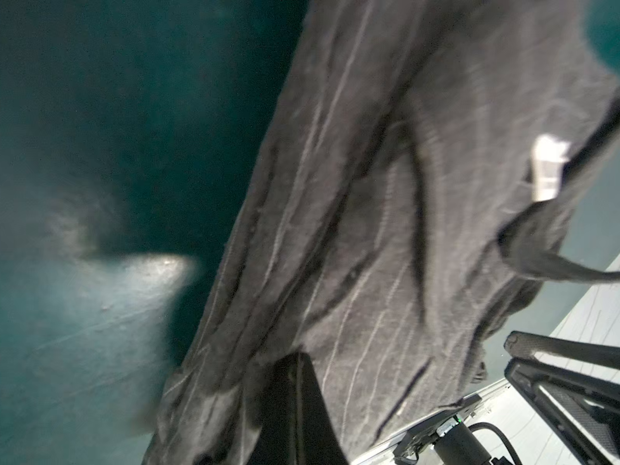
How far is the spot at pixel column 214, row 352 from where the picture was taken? 9.9 cm
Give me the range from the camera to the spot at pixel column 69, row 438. 10.9 cm
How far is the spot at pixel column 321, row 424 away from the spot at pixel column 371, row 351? 6.4 cm
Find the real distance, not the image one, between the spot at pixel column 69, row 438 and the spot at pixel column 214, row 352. 8.0 cm
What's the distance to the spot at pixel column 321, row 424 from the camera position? 6.7 cm
